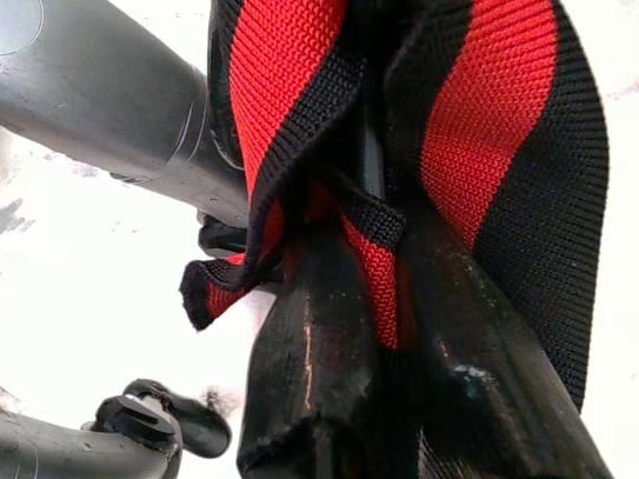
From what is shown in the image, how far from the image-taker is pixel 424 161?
0.079 meters

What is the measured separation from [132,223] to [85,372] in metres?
0.258

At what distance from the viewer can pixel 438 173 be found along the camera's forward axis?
0.259 feet

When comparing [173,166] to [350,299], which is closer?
[350,299]

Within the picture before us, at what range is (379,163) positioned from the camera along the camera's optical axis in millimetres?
79

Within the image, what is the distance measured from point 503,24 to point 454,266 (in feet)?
0.110

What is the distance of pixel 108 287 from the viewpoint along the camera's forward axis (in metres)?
0.787

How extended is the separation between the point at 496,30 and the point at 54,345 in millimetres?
859

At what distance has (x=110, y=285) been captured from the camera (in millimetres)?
788

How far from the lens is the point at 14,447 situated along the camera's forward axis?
0.917 feet

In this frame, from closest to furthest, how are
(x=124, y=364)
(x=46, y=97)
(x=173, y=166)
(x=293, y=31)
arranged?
(x=293, y=31)
(x=46, y=97)
(x=173, y=166)
(x=124, y=364)

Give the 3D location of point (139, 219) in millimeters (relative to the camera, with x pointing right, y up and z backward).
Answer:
(-315, 35, -822)

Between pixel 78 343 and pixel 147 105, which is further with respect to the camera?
pixel 78 343

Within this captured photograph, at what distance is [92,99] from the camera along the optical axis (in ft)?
0.767

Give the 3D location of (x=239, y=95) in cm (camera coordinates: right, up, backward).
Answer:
(-1.2, 2.1, -7.1)

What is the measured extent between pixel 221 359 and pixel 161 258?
7.97 inches

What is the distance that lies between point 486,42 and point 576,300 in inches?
1.97

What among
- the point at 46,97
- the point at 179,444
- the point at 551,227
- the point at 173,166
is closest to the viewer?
the point at 551,227

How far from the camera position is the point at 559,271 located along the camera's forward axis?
8.6 cm

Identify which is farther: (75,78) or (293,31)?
(75,78)

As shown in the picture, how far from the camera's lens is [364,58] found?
6.6 centimetres

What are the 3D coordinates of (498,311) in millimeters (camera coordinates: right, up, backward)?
(24, -10, -63)

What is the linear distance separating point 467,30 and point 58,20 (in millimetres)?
216
